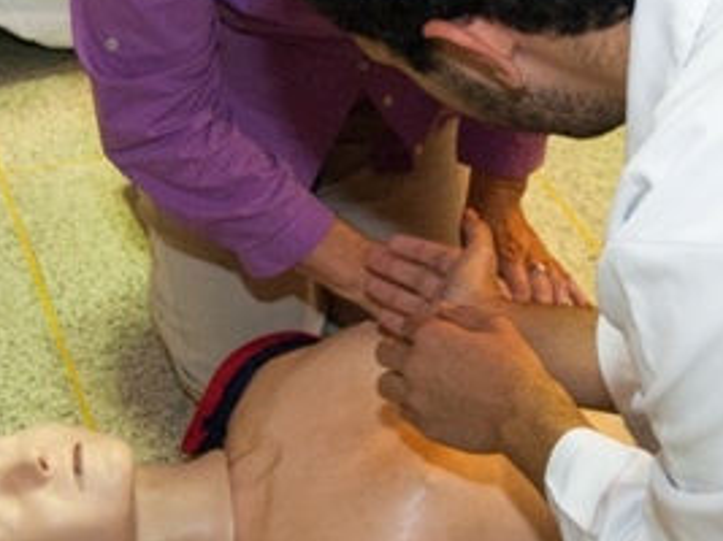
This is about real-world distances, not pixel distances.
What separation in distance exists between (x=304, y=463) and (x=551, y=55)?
23.7 inches

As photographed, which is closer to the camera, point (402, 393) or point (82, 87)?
point (402, 393)

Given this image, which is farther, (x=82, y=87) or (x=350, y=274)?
(x=82, y=87)

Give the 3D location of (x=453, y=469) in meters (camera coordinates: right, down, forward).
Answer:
(0.08, 0.18, 1.54)

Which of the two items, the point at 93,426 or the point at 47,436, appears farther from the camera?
the point at 93,426

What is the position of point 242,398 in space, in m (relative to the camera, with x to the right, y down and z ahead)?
(-0.12, 0.12, 1.69)

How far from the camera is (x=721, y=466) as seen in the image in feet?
3.09

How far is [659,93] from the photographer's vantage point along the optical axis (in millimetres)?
1027

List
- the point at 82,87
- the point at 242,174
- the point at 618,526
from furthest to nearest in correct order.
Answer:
the point at 82,87 → the point at 242,174 → the point at 618,526

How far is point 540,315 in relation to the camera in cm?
152

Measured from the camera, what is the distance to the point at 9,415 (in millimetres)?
1883

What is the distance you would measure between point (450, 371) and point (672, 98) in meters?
0.41

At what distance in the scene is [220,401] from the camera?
1727 mm

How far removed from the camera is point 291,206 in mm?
1651

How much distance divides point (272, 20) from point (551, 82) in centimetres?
59

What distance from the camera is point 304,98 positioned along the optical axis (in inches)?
69.2

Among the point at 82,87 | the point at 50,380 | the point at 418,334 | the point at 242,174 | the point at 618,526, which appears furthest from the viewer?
the point at 82,87

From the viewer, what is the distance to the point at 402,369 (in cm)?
136

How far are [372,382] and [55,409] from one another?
438mm

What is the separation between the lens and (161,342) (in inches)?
78.1

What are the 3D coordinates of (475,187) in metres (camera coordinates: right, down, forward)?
(0.13, -0.09, 1.92)

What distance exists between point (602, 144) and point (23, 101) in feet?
2.62

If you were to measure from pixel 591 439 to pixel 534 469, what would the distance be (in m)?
0.07
